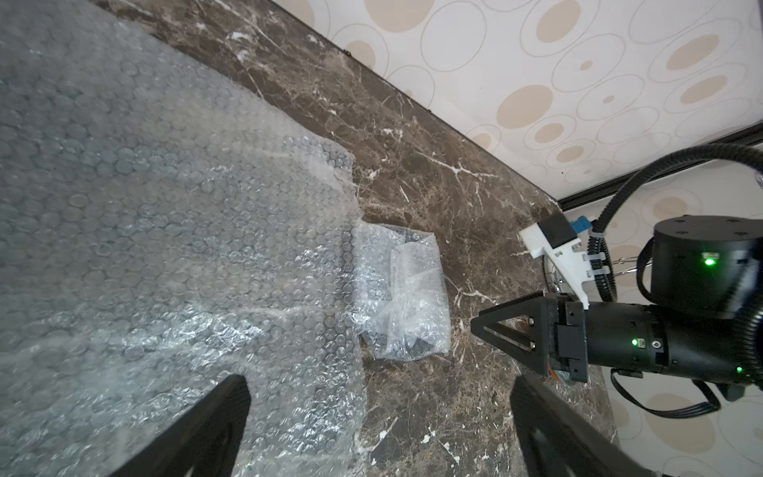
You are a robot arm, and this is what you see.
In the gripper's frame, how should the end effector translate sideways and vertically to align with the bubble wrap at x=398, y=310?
Move the gripper 0.9 inches to the right and 4.5 inches down.
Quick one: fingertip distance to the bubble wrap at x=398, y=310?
Around 8.2 inches to the bubble wrap at x=398, y=310.
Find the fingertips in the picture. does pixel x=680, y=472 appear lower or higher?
In the picture, pixel x=680, y=472 appears lower than the fingertips.
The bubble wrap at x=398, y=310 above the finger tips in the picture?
Yes.
